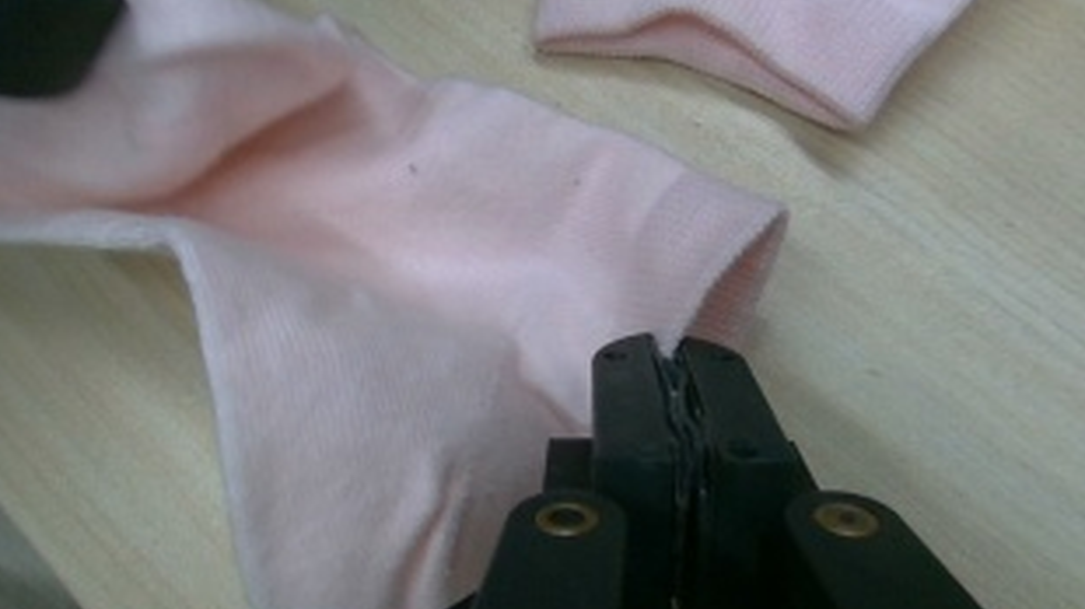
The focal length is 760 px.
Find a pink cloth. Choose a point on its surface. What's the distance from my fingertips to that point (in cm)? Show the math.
Where the fingertips would meet: pixel (657, 397), depth ≈ 11.2 cm
Pink cloth: pixel (796, 12), depth ≈ 12.5 cm
Forward = object depth - fingertip depth = 12.5 - 11.2 = 1.3 cm
Right of the fingertips ≈ 2.4 cm
Down from the fingertips ≈ -6.3 cm
Straight-line distance = sqrt(forward^2 + right^2 + down^2) = sqrt(1.3^2 + 2.4^2 + (-6.3)^2) = 6.9 cm
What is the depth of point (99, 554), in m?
0.131
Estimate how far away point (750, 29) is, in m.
0.127
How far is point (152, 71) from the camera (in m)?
0.117
